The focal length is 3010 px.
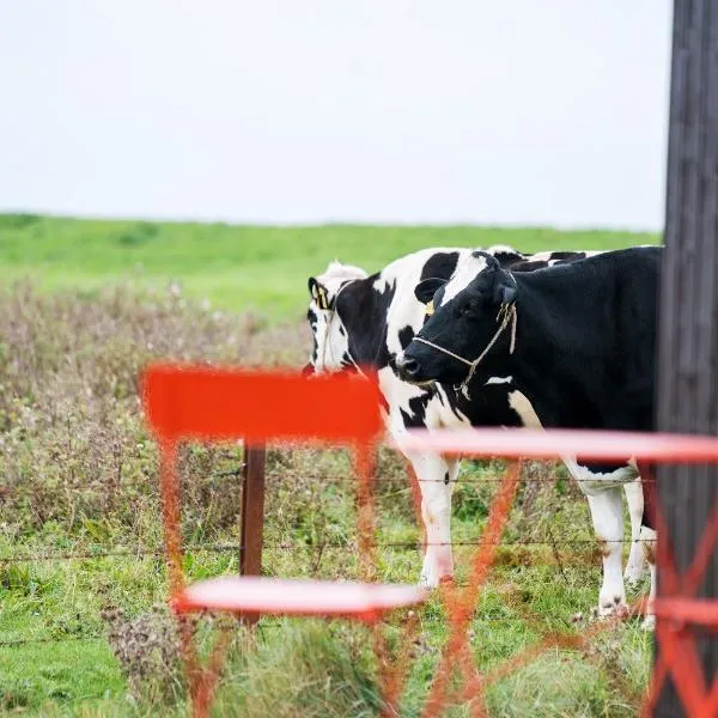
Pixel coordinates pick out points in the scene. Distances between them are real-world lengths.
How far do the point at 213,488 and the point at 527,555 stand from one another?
1970 millimetres

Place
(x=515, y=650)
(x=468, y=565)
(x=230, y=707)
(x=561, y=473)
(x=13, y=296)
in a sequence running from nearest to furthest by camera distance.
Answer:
(x=230, y=707) → (x=515, y=650) → (x=468, y=565) → (x=561, y=473) → (x=13, y=296)

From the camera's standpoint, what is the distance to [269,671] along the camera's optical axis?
1106cm

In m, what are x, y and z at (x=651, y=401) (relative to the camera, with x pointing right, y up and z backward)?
(1.53, -0.22, -15.75)

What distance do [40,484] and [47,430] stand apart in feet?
7.36

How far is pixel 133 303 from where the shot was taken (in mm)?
39125

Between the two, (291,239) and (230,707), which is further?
(291,239)

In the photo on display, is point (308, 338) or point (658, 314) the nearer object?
point (658, 314)

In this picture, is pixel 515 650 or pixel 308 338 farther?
pixel 308 338

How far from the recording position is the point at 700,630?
27.1 ft

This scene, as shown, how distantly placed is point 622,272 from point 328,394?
405 cm

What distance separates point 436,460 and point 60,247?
54.5 metres

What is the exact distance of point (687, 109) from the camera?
8.63 m

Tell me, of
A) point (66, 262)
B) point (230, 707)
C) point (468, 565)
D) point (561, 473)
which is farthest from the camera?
point (66, 262)

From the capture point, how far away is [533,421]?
17031mm

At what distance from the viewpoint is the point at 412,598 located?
11.0 m

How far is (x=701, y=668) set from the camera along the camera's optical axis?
8531mm

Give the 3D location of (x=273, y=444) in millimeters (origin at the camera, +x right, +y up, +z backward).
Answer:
(-562, -562, -19750)

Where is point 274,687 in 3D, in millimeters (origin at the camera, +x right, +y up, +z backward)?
(-306, -1190, -10891)

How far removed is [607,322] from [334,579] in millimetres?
2531

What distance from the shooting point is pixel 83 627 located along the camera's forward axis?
15.0 m

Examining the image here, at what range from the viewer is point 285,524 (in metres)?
17.8

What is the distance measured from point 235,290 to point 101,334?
29.3 m
